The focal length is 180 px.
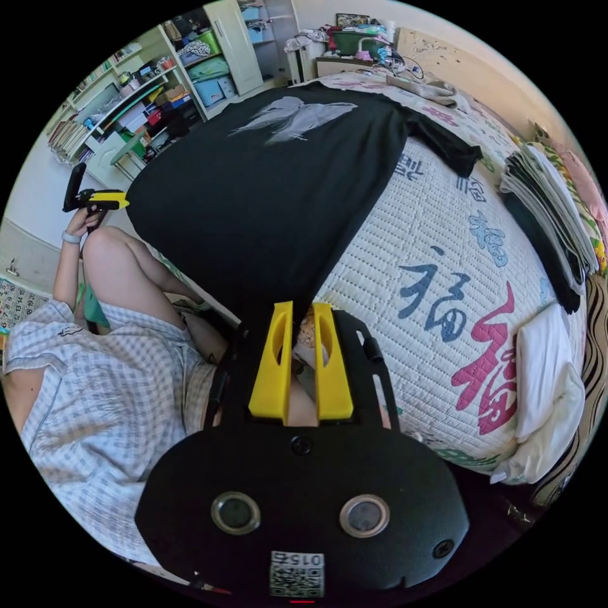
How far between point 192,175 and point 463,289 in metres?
0.452

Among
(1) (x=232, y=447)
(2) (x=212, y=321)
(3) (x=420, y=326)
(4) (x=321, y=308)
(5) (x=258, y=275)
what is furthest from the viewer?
(2) (x=212, y=321)

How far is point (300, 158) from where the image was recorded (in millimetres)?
215

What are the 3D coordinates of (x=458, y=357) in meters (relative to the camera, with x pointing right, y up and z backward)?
(0.171, -0.054, -0.148)

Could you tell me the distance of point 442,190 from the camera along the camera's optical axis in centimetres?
18.2

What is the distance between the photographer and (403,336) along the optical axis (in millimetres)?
161

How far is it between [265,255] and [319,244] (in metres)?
0.064

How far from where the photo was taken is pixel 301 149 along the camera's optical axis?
22.0 centimetres

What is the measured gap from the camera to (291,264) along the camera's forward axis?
0.621 ft

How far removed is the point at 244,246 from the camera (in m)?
0.204

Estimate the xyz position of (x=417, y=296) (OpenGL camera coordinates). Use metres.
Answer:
(0.119, 0.012, -0.164)

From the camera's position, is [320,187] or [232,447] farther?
[320,187]

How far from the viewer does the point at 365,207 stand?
19.0cm

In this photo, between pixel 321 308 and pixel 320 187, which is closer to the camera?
pixel 321 308

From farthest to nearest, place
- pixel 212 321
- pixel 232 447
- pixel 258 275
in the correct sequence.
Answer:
pixel 212 321 > pixel 258 275 > pixel 232 447

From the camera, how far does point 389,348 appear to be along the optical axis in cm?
16.4

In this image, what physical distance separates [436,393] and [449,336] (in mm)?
66

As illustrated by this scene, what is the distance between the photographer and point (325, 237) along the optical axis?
0.616ft

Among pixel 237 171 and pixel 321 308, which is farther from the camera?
pixel 237 171

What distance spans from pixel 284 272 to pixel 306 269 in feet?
0.083

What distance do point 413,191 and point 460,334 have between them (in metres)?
0.196

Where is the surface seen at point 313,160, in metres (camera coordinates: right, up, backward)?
(0.013, 0.220, -0.211)

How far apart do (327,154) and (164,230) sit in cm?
30.5
